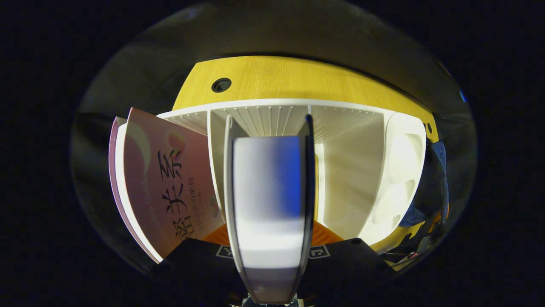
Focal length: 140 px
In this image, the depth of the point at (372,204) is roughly 12cm.
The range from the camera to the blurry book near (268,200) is 7cm.
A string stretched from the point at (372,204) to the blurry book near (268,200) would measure 14cm.
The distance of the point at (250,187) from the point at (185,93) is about 40cm.
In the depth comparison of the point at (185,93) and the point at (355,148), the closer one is the point at (355,148).
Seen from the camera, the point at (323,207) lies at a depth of 29cm.
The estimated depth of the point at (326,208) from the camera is 27cm.
